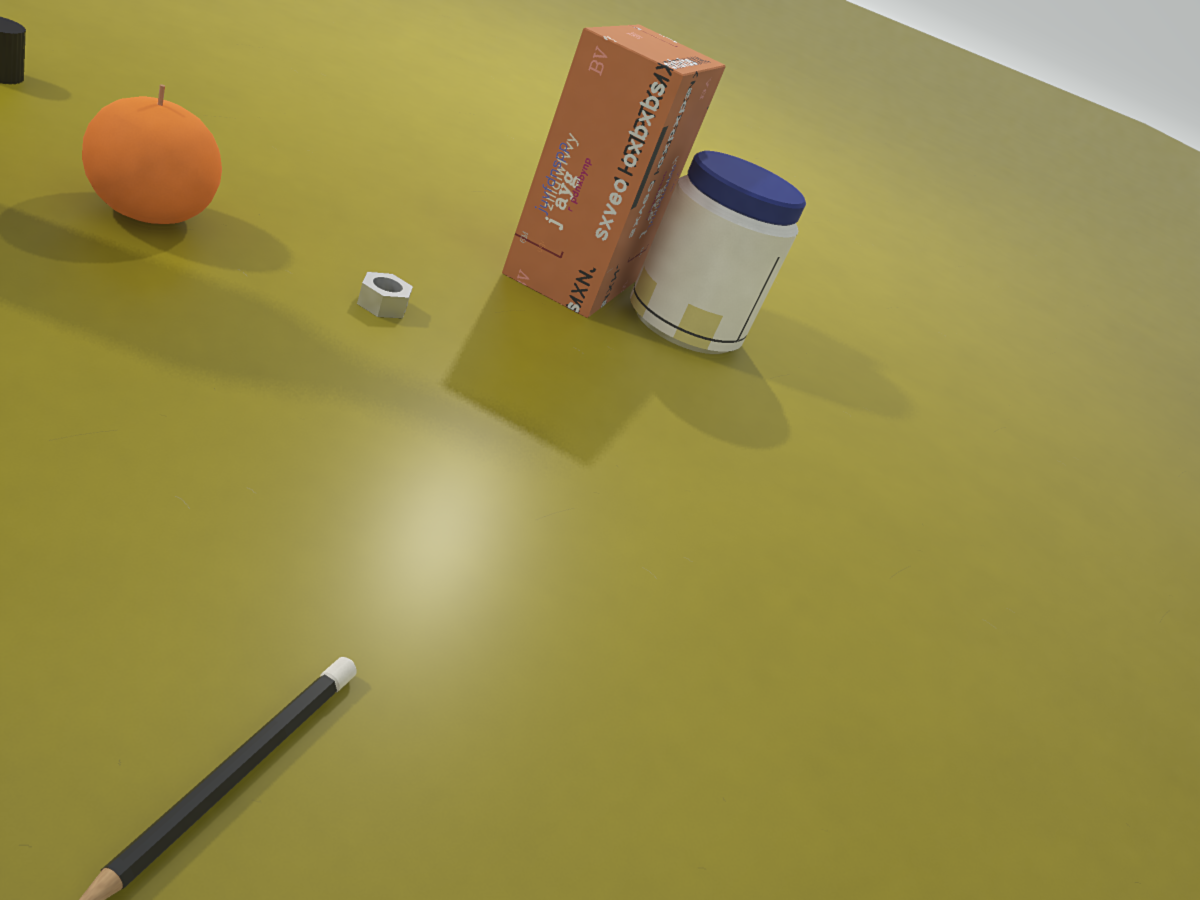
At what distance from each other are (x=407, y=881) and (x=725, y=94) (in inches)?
54.12

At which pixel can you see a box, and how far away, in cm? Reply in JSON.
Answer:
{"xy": [610, 164], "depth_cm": 57.2}

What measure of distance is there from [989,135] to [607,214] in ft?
6.516

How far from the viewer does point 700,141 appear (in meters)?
1.138

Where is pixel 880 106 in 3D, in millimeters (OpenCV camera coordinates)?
(579, -709, 1973)

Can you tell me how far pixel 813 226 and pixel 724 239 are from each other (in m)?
0.455

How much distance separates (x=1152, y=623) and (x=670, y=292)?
34.7cm

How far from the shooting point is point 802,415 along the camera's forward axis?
2.019 ft

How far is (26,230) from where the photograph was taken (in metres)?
0.469

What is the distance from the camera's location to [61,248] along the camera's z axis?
1.532ft

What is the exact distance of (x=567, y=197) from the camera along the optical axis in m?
0.590

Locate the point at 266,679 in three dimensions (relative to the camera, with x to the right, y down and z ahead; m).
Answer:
(-0.107, 0.074, 0.308)

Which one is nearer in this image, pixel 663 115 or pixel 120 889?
pixel 120 889

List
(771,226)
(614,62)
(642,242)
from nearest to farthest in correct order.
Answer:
(614,62) → (771,226) → (642,242)

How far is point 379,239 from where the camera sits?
60.3 centimetres

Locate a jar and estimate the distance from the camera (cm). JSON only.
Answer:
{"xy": [716, 253], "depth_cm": 59.5}

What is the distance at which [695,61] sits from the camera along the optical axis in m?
0.587

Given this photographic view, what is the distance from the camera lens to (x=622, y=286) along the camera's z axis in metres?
0.666
